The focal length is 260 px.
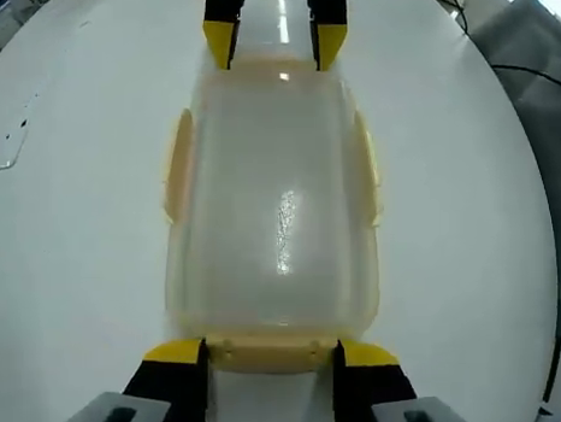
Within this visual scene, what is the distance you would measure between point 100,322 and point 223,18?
8.05 inches

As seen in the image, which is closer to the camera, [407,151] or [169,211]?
[169,211]

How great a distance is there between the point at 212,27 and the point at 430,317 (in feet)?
0.742

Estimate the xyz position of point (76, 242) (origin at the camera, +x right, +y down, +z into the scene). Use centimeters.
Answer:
(-13.6, 1.9, 12.8)

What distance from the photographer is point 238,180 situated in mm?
137

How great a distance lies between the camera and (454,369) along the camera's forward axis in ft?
0.369

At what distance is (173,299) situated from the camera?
0.119m

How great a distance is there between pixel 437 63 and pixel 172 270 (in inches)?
11.90

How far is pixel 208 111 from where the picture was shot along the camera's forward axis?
15.3 centimetres

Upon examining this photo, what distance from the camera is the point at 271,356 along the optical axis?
10.2cm

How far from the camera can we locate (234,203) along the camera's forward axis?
0.437 feet

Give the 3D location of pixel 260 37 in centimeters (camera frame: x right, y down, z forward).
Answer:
(-1.6, -15.6, 19.0)

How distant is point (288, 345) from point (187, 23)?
293mm

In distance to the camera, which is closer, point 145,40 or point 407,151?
point 407,151

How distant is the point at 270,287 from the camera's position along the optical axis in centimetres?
12.1

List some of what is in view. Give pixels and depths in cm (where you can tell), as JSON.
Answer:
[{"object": "yellow latch", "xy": [267, 353], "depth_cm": 10.2}, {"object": "clear plastic food container", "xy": [275, 214]}, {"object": "white bench", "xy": [48, 238]}]

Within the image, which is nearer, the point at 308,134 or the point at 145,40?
the point at 308,134

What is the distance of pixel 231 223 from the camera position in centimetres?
13.0
